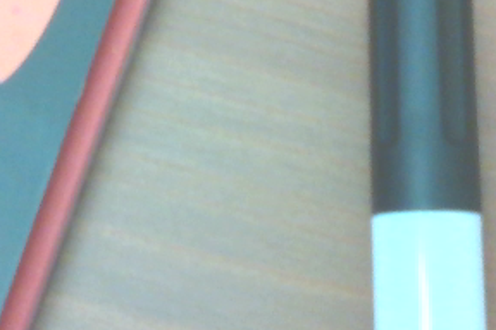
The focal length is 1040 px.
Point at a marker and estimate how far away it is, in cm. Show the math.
Pixel: (427, 222)
Edge pixels: (374, 270), (482, 266)
Size in pixels = sqrt((482 - 374)^2 + (270 - 266)^2) = 108 px
True size ≈ 1.4 cm
Distance from the camera = focal length * true size / size in pixels = 1040 * 1.4 / 108 = 13.5 cm
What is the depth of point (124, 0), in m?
0.145
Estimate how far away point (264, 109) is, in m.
0.154
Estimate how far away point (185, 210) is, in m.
0.152
